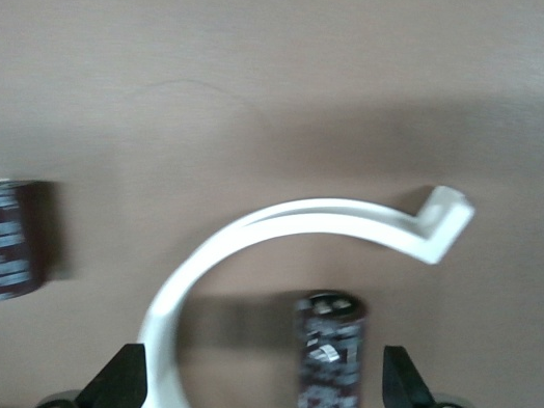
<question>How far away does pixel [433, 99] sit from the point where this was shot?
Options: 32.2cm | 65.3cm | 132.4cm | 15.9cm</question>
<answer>15.9cm</answer>
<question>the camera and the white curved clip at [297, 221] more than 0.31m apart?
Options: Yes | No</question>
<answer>No</answer>
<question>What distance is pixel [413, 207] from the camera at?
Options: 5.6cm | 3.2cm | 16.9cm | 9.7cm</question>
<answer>16.9cm</answer>
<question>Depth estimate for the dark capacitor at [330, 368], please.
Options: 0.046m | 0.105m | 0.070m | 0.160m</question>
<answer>0.160m</answer>
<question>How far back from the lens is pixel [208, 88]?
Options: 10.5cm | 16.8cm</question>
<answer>16.8cm</answer>
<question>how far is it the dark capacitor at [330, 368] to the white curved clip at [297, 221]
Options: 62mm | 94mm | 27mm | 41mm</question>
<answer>62mm</answer>
